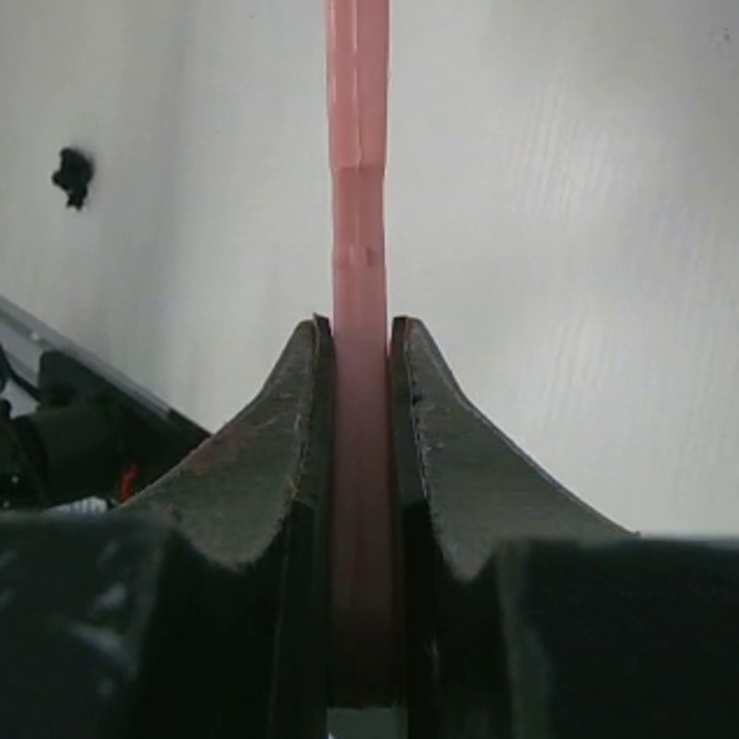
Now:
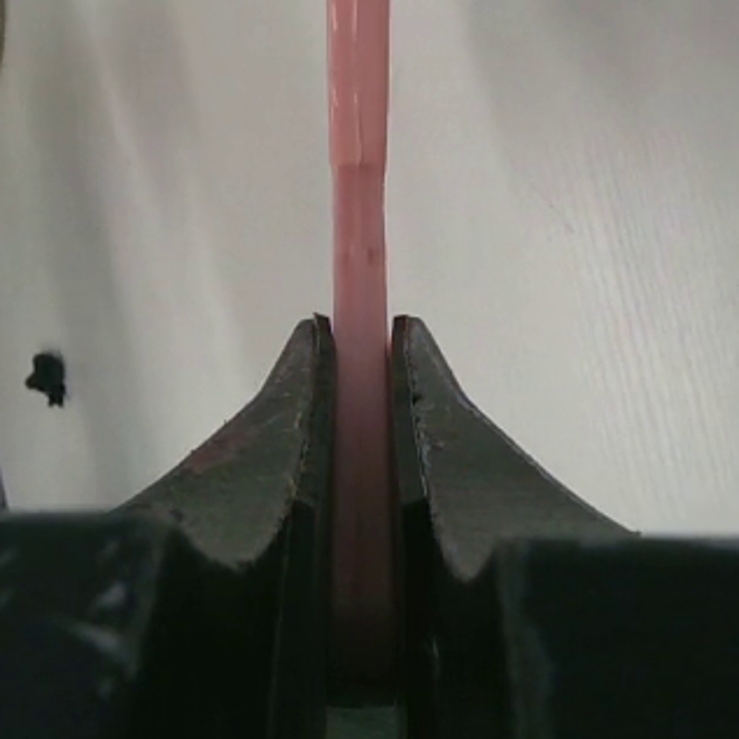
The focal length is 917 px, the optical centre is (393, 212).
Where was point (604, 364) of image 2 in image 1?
[718, 460]
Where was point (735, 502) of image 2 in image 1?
out of view
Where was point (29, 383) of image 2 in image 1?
[53, 179]
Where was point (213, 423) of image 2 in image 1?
[255, 306]
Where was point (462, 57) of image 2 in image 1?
[703, 125]
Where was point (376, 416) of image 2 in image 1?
on the gripper
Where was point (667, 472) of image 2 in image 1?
hidden
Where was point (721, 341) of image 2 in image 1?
out of view
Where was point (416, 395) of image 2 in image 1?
on the gripper
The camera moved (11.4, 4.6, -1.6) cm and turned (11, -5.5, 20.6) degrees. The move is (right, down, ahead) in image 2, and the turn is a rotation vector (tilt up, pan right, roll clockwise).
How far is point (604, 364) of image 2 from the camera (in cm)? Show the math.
Same point in image 1: (718, 460)
Lens distortion: small
Corrected for the turn = (718, 460) rotated by (-11, 5.5, -20.6) degrees = (952, 508)
Parallax in x = 952 - 604 = 348 px
Pixels from centre = 952 - 393 = 559 px
Depth = (focal length * move right - pixels from centre * move ahead) / parallax = (917 * 11.4 - 559 * (-1.6)) / 348 = (10453.8 - (-894.4)) / 348 = 11348.2 / 348 = 32.6 cm
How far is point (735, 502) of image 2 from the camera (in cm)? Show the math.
Same point in image 1: out of view, so can't triangulate
Depth ≈ 29.7 cm
